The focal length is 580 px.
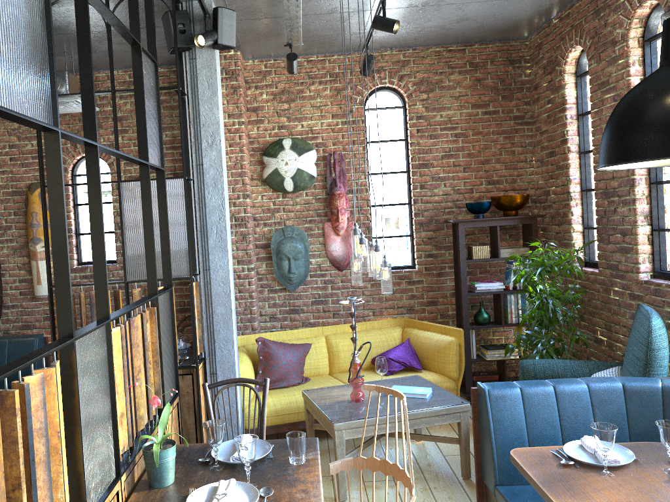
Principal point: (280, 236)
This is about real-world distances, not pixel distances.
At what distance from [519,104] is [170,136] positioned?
3.32m

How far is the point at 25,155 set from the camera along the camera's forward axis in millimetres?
5612

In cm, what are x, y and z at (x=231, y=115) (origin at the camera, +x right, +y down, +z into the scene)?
(-44, -108, 516)

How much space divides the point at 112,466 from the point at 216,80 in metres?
2.69

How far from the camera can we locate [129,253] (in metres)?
3.82

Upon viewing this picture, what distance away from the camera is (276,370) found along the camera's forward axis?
4710 mm

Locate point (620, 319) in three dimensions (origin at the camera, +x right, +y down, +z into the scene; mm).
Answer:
(2425, 597, 4105)

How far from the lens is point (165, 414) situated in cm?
240

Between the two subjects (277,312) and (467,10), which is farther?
(277,312)

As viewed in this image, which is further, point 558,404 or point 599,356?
point 599,356

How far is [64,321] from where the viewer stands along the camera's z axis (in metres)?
1.82

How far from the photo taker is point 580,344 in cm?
441

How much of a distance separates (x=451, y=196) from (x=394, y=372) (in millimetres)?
1761

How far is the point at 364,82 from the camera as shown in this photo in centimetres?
546

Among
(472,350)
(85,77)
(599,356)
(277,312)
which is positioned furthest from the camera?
(277,312)

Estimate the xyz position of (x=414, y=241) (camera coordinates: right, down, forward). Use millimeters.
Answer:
(1290, 52, 5540)

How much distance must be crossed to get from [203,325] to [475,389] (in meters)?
1.86

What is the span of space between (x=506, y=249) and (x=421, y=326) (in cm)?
102

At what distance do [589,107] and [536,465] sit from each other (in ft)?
10.7

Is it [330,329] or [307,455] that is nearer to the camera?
[307,455]

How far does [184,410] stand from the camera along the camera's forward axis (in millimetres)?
3818

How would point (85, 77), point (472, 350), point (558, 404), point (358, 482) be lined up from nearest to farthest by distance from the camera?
point (85, 77)
point (558, 404)
point (358, 482)
point (472, 350)

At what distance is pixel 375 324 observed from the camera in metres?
5.44
